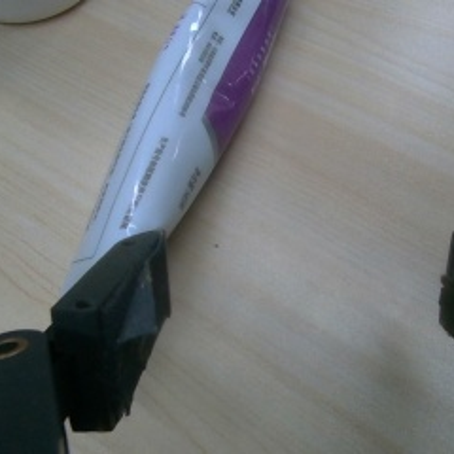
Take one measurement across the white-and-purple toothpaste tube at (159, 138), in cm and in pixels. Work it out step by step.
True span ≈ 3.0 cm
Opposite edges: (128, 125), (215, 163)
Span in pixels = √((215 - 128)² + (163 - 125)²) = 95 px
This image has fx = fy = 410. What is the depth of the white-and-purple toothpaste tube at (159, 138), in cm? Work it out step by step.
Depth = focal length × true span / span in pixels = 410 × 3.0 / 95 = 12.9 cm
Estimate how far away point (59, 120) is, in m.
0.172
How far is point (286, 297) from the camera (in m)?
0.134
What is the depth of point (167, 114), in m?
0.131
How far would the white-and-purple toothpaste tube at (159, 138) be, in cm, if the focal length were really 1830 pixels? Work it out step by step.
Depth = focal length × true span / span in pixels = 1830 × 3.0 / 95 = 57.8 cm
